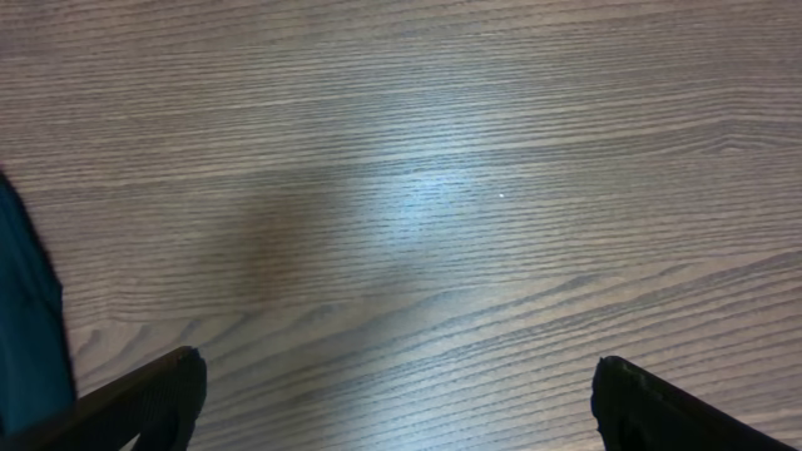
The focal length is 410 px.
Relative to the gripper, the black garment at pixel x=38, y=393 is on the left.
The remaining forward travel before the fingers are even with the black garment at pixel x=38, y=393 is 11 centimetres.
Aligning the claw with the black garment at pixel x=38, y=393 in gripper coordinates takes 23 centimetres left and 13 centimetres down.
